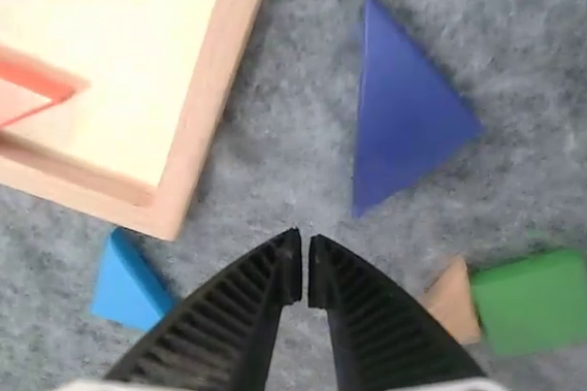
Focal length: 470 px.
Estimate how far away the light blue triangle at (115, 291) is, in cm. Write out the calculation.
Real size ≈ 2.5 cm
Edge pixels: (91, 309), (147, 268)
Size in pixels = sqrt((147 - 91)^2 + (309 - 268)^2) = 69 px
Depth = focal length * real size / size in pixels = 470 * 2.5 / 69 = 17.0 cm
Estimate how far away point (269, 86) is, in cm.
13.5
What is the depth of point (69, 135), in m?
0.143
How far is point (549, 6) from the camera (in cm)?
12.3
